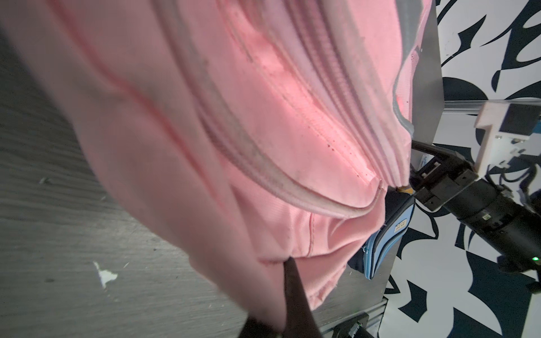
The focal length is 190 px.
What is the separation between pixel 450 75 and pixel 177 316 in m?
0.914

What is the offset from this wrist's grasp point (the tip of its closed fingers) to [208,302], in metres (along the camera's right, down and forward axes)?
(-0.066, 0.077, 0.090)

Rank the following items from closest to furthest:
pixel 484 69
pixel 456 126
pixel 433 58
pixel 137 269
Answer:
1. pixel 137 269
2. pixel 433 58
3. pixel 484 69
4. pixel 456 126

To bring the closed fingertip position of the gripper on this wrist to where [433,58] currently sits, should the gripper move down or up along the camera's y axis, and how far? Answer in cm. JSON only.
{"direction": "up", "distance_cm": 31.9}

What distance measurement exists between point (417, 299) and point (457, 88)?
2.291 ft

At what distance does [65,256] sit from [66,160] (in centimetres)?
5.4

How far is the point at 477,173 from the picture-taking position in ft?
0.755

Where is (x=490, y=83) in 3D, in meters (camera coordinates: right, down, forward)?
(0.687, -0.235, 0.606)

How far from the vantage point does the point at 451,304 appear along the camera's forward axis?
1.920 ft

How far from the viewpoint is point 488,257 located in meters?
0.565

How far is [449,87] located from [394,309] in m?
0.764

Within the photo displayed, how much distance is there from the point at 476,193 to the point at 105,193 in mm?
374

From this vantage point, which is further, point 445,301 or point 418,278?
point 418,278

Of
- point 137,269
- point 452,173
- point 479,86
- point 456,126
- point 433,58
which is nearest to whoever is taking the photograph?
point 137,269

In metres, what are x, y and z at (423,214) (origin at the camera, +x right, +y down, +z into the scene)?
(0.540, 0.183, 0.698)

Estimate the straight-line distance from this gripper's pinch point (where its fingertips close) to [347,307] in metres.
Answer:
0.461

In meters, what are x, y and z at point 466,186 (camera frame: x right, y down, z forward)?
(0.235, 0.029, 0.234)

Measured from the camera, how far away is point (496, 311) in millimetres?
527

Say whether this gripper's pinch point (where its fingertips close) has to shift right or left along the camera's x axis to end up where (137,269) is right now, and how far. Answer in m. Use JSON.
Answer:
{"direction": "left", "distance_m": 0.101}

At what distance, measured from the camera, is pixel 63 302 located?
115mm

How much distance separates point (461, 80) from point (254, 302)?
0.904 m

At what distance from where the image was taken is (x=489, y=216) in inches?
9.28

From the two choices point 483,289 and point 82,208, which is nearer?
point 82,208

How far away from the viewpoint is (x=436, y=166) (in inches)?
10.28

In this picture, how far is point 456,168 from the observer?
0.245 meters

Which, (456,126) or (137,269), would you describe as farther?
(456,126)

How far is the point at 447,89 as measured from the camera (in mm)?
692
